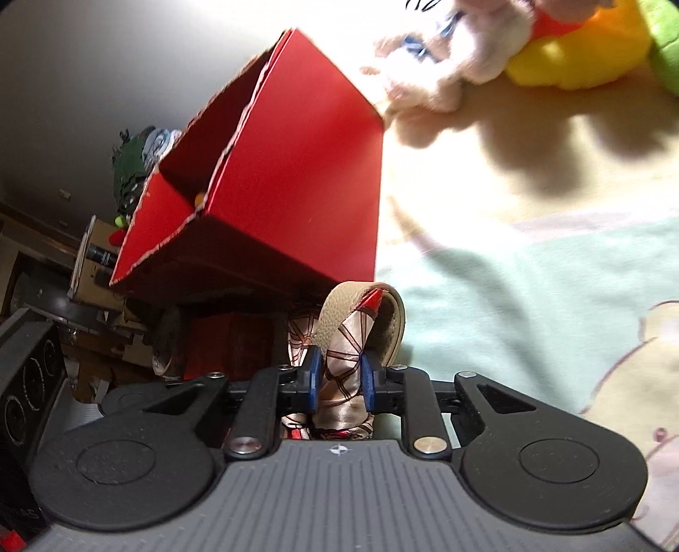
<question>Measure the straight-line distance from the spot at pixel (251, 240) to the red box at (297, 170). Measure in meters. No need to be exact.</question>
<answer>0.06 m</answer>
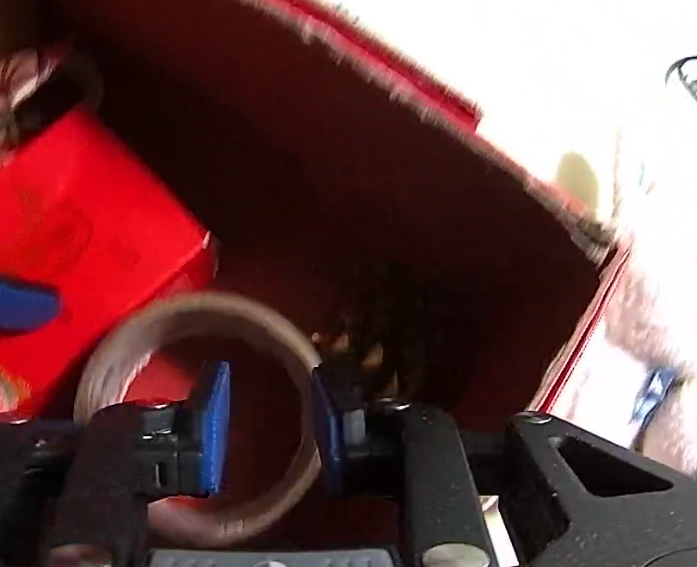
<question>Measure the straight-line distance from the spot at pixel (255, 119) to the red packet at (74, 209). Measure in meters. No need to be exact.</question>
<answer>0.08 m</answer>
